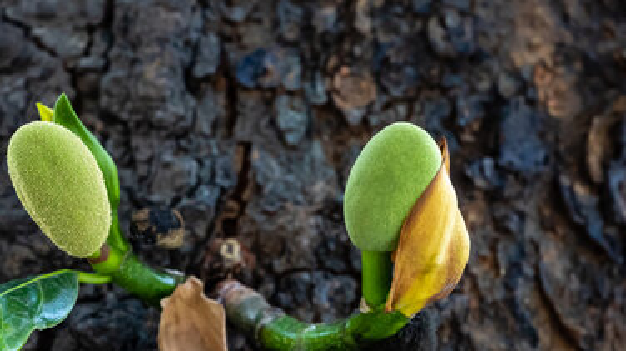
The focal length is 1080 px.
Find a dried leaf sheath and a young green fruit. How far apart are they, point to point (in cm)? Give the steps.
Dried leaf sheath: at (430, 247), depth ≈ 28.2 cm
Young green fruit: at (60, 187), depth ≈ 29.4 cm
Offset across the image ≈ 10.0 cm
Depth offset = 29.4 - 28.2 = 1.2 cm
Distance = √(offset across the image² + depth offset²) = √(10.0² + 1.2²) = 10.1 cm
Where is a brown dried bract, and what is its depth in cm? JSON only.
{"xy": [197, 348], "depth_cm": 33.8}
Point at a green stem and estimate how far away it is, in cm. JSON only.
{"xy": [257, 313], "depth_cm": 33.8}
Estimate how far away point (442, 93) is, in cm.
39.9
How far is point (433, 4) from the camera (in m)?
0.407
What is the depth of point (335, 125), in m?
0.394
